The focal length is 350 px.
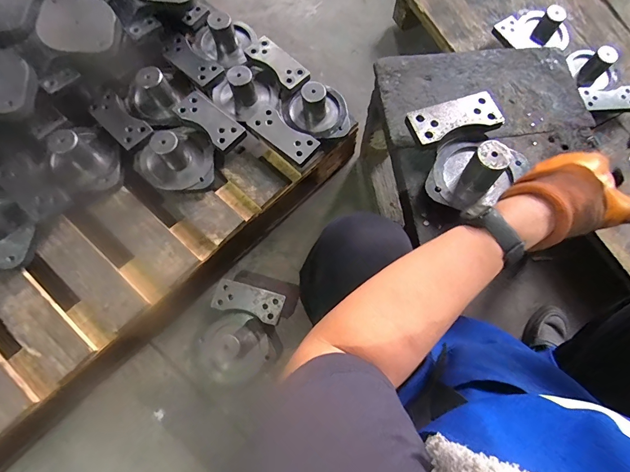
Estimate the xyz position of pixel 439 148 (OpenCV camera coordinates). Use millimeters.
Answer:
(199, -139, 540)

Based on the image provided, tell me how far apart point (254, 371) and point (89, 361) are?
0.289 m

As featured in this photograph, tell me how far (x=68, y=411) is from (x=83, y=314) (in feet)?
0.683

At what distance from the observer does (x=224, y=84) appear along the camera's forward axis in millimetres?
789

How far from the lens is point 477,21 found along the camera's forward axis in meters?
0.915

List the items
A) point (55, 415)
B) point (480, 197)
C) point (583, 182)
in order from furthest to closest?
1. point (55, 415)
2. point (480, 197)
3. point (583, 182)

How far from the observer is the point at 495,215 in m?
0.267

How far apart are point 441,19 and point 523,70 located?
404 mm

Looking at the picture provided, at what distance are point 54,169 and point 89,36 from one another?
0.264 meters

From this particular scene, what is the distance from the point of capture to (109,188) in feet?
2.449

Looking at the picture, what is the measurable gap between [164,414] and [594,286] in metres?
0.933

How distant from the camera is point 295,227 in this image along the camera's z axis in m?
0.846

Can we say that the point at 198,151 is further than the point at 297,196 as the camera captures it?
No

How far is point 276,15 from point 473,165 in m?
0.902

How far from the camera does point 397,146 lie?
56.4 cm

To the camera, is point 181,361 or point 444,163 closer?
point 444,163

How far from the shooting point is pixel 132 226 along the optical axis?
2.423ft

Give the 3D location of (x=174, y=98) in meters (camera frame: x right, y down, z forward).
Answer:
(-0.293, -0.294, 0.800)

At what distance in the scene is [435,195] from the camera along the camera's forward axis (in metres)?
0.515

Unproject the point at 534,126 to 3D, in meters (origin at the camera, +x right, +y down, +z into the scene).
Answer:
(0.379, -0.189, 0.570)

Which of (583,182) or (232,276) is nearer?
(583,182)

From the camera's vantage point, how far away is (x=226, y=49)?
83.2 cm

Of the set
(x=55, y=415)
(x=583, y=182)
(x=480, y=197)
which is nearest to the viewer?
(x=583, y=182)
